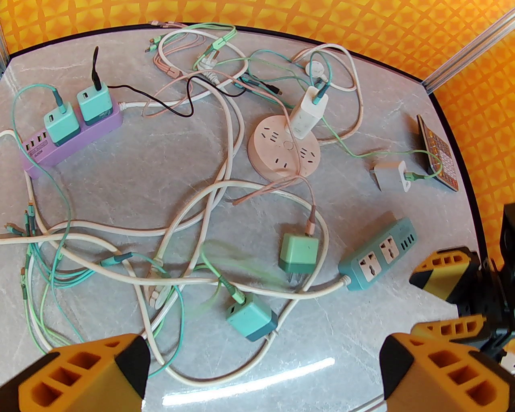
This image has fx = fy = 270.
Q: Seen from the camera, does reaching the purple strip at (76, 140) from its left put the hand between the teal power strip at (376, 261) and the purple strip at (76, 140)?
A: No
Q: If a visual-servo error is the purple strip at (76, 140)'s pixel position minus the round pink socket's, does the x part of that error point left or right?
A: Left
Q: Would pushing the teal power strip at (376, 261) to the right, as seen from the camera, move it toward the round pink socket?
A: No
